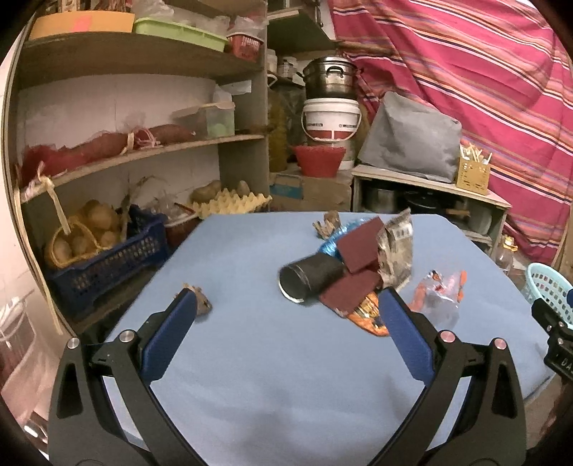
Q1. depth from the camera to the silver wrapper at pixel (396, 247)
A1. About 29.6cm

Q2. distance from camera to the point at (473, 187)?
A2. About 67.4cm

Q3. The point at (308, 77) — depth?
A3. About 94.2cm

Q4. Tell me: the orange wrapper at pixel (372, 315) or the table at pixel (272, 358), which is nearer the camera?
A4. The table

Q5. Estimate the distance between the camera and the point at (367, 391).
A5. About 17.5cm

